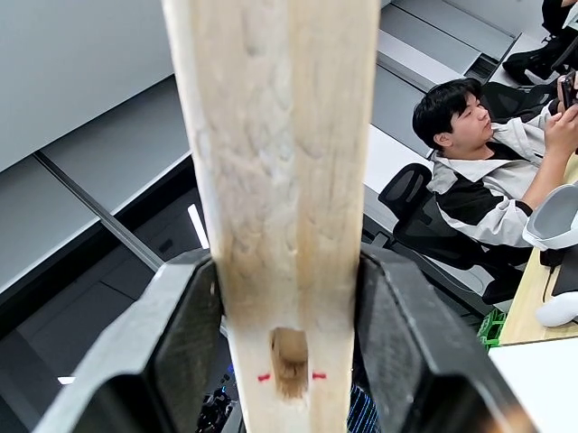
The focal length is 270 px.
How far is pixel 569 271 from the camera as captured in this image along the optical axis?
499 mm

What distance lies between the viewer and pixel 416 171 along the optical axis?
134.2cm

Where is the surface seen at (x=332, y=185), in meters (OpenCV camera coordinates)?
(0.011, -0.012, 0.067)

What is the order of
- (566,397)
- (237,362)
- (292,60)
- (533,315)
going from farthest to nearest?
1. (533,315)
2. (566,397)
3. (237,362)
4. (292,60)

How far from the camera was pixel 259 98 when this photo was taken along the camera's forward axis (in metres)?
0.059

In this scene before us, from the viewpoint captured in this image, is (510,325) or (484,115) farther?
(484,115)

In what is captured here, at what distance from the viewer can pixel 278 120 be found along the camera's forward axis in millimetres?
61

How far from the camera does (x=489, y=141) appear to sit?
972mm

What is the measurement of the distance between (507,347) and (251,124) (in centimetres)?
68.6

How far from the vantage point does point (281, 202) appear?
68 millimetres

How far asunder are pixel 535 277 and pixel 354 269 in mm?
759

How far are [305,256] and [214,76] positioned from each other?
4.7 centimetres

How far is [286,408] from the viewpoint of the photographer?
0.097 metres

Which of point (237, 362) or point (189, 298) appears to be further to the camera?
point (237, 362)

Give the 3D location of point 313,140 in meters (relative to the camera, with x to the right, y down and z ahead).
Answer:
(0.006, -0.021, 0.063)

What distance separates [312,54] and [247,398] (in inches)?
4.03

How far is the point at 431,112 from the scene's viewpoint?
38.00 inches
